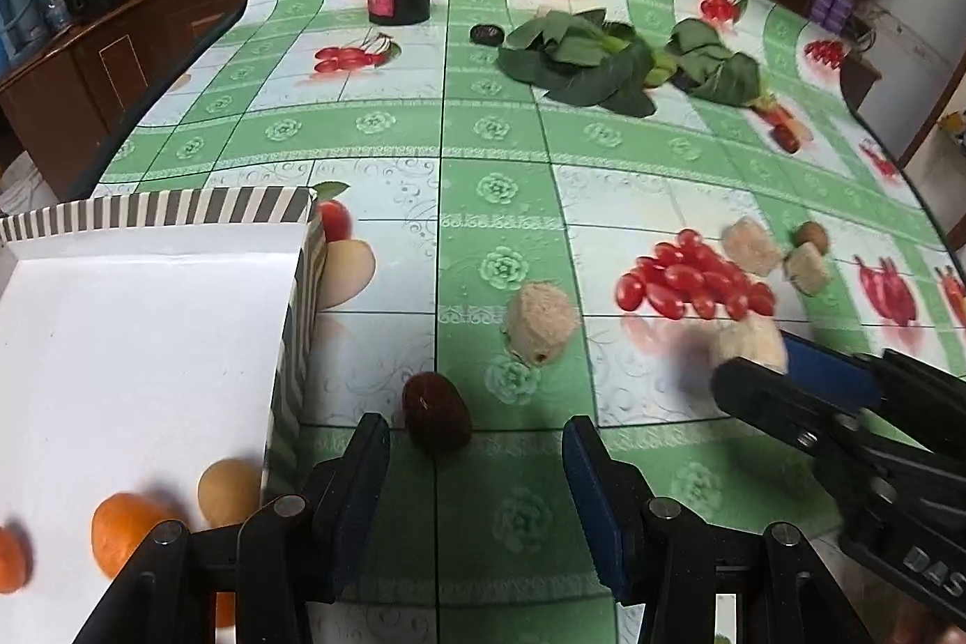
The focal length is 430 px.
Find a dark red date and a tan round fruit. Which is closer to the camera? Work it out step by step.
Dark red date: pixel (436, 411), depth ~ 13.3 cm
Tan round fruit: pixel (229, 491), depth ~ 10.6 cm
Comparison: 10.6 < 13.3
Answer: tan round fruit
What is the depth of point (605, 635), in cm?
11.1
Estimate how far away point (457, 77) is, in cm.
26.2
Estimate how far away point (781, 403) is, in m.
0.102
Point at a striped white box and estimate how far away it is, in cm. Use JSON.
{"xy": [132, 204], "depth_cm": 13.9}
